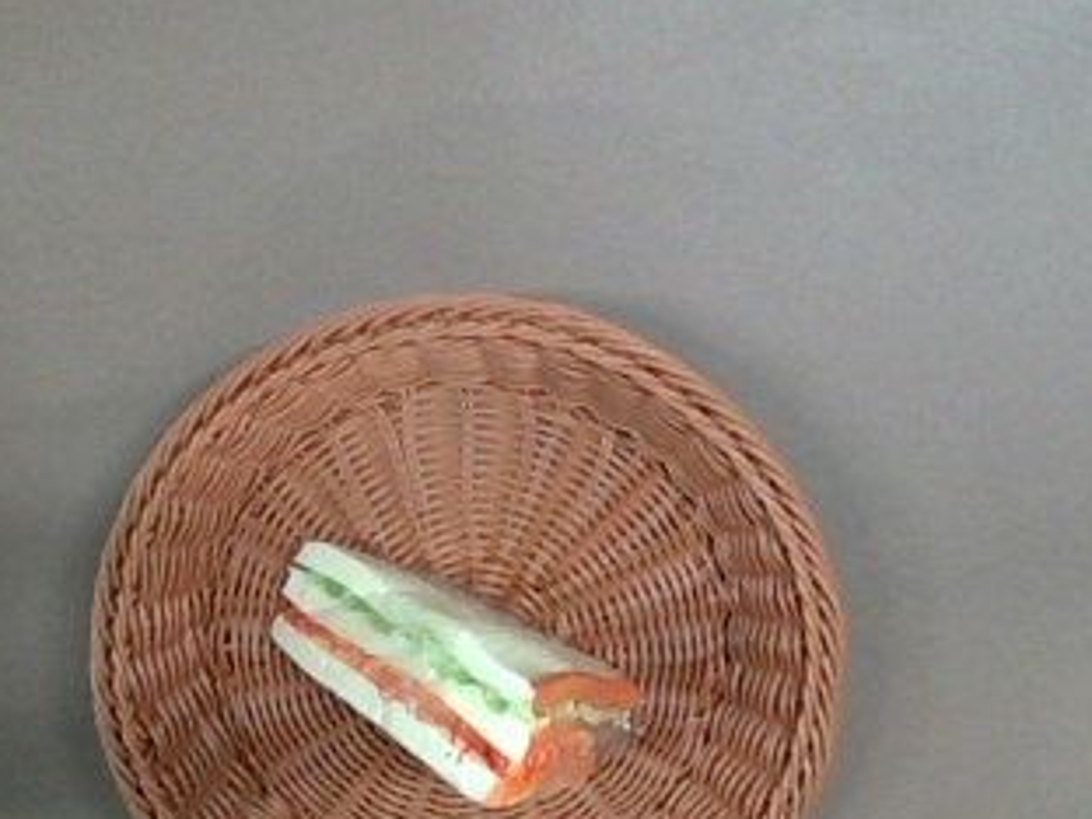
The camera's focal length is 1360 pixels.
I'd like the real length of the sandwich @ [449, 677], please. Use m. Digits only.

0.135

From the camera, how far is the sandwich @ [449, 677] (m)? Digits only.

0.481

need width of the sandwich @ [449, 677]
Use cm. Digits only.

6.2

